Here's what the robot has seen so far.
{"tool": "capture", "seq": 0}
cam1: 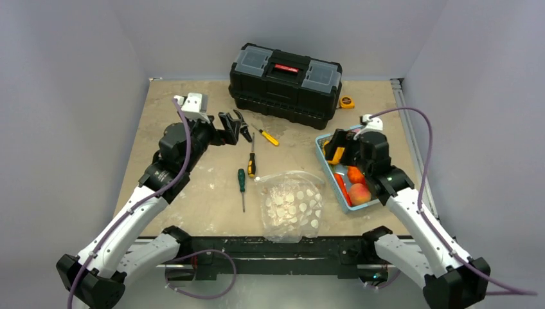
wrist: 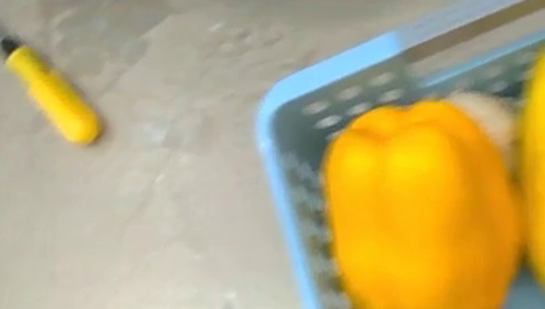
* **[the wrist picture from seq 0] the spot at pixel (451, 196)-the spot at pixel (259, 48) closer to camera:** the spot at pixel (451, 196)
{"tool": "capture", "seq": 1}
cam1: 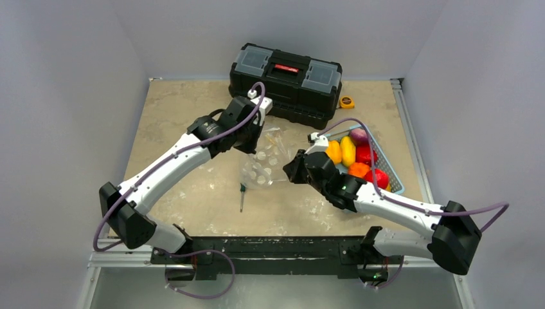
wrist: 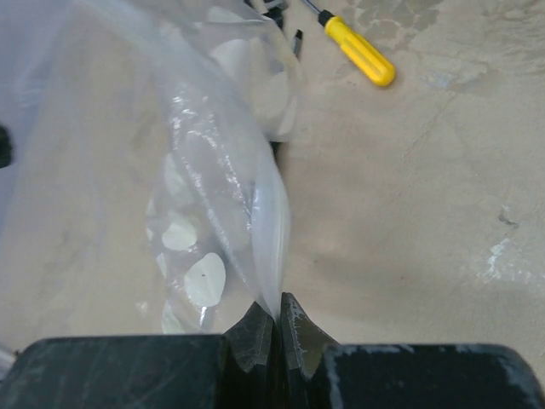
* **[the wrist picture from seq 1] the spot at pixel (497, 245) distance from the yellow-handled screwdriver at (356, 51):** 18.0 cm
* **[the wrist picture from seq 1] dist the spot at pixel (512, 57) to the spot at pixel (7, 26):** 69.7 cm
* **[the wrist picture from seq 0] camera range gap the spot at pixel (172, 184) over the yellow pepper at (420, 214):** 15.0 cm
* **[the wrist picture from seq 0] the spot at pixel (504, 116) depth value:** 28.3 cm
